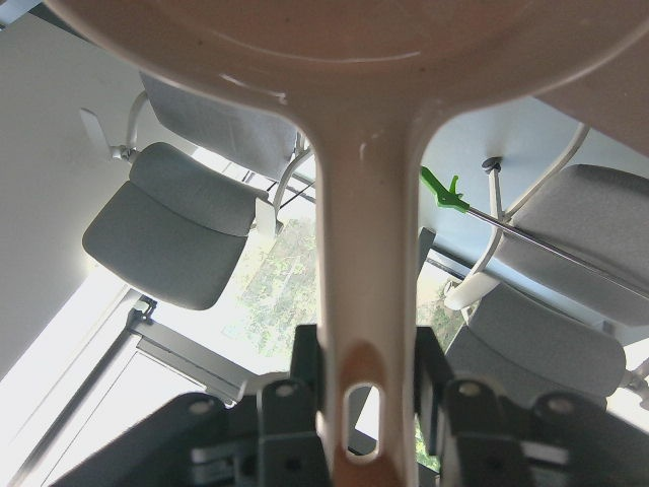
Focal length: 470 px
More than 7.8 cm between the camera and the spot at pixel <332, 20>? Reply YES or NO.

YES

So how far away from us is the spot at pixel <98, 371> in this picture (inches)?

67.3 in

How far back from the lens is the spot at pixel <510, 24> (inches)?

5.8 in

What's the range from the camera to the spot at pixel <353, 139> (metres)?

0.130 m

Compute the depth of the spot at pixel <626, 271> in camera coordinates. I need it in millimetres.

994 mm

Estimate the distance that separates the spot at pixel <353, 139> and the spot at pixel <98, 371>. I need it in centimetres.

186.1 cm

